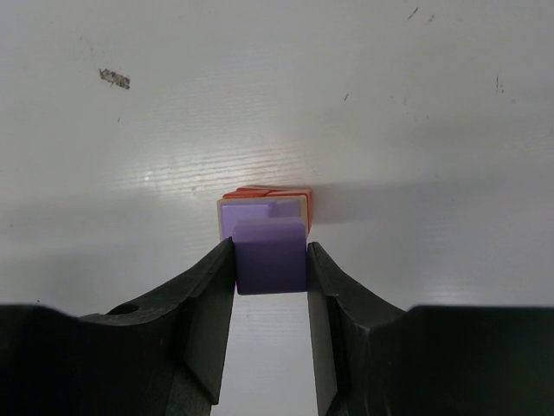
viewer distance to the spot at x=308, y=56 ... 27.8 cm
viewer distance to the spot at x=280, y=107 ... 28.6 cm
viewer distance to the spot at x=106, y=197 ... 31.7 cm
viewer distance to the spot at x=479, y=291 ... 28.2 cm
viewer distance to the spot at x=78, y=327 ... 4.1 cm
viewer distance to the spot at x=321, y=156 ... 28.6 cm
